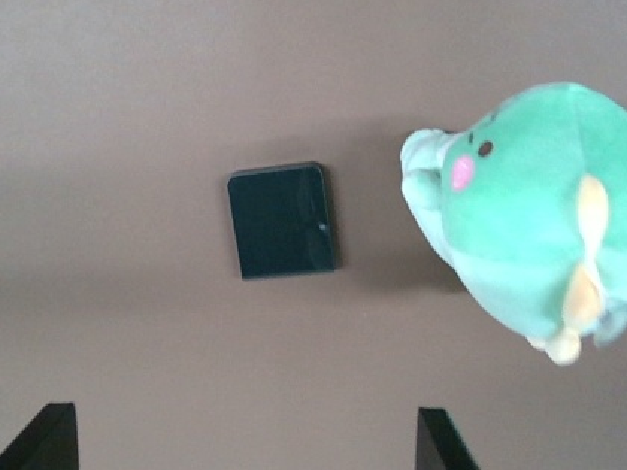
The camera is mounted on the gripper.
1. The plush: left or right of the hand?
Right
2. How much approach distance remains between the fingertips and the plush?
Around 9.1 centimetres
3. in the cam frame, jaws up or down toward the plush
Up
